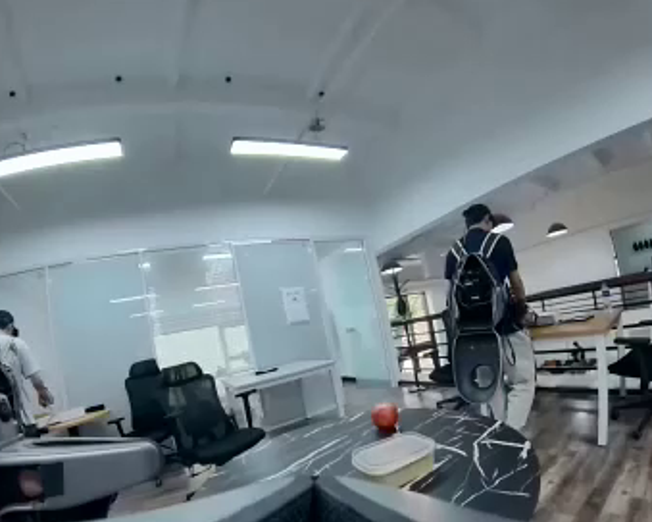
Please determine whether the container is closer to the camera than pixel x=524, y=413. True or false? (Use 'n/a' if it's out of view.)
true
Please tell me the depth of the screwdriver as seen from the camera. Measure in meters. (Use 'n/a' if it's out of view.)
n/a
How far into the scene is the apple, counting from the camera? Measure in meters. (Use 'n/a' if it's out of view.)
0.76 m
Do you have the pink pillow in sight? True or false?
false
